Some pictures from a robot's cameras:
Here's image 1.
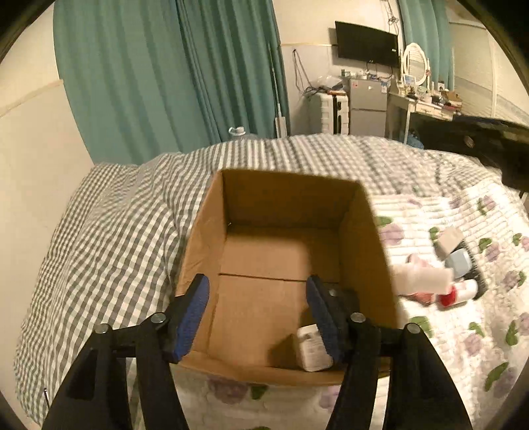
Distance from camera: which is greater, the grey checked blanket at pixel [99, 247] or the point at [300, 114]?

point at [300, 114]

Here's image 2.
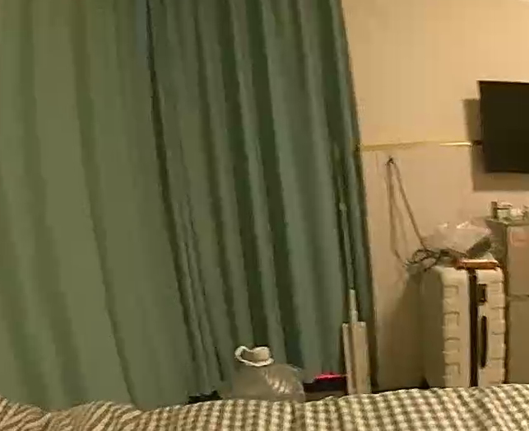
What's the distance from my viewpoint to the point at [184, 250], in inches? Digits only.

95.8

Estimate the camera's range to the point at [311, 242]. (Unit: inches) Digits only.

95.0

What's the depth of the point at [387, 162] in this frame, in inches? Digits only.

90.6

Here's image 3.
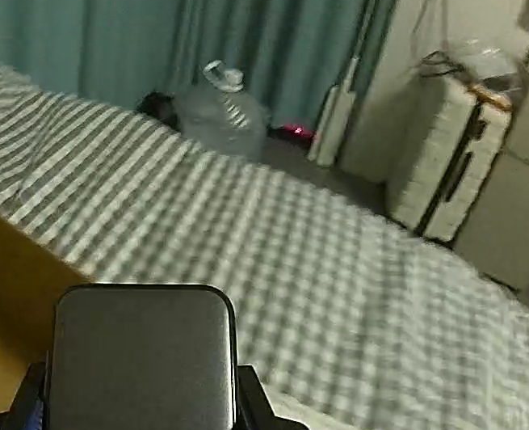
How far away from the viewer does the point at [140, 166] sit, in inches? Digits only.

20.6

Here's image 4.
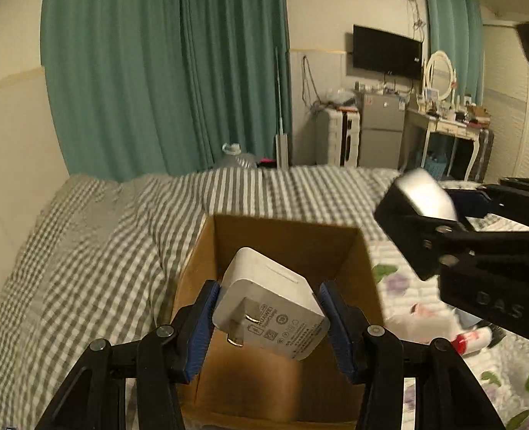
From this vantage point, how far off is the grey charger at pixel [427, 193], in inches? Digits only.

4.8

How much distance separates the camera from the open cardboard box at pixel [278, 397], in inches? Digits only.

8.2

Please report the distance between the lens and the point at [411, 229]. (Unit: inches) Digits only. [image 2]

90.0

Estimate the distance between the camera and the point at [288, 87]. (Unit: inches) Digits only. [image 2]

94.2

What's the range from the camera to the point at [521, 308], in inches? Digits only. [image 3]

21.8

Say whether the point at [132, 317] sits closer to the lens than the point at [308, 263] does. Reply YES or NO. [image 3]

YES

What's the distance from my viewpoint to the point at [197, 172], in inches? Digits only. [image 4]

86.9

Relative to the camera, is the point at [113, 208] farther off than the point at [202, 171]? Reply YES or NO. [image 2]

NO

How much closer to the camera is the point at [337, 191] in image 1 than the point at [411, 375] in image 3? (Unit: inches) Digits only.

6.3

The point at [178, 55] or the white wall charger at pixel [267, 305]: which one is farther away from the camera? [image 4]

point at [178, 55]

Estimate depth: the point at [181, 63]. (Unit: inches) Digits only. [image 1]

53.0

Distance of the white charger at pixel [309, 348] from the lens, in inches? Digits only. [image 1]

6.7

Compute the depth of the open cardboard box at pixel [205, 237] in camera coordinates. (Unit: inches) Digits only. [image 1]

8.5

